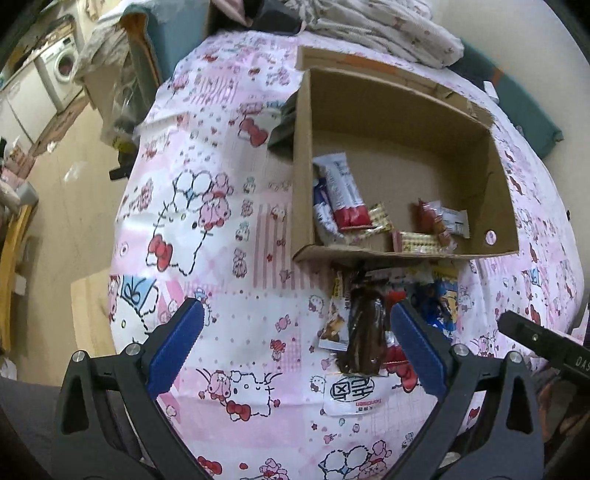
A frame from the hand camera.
- How far does the camera sit from the spot at (226,312)?
A) 10.3 cm
B) 20.6 cm
- B
- What distance separates the pink bedsheet located at (229,229) from the spot at (260,401)?
A) 8.4 cm
B) 18.2 cm
- B
- Compare the depth of the spot at (219,84) and the pink bedsheet located at (229,229); which is closer to the camera?
A) the spot at (219,84)
B) the pink bedsheet located at (229,229)
- B
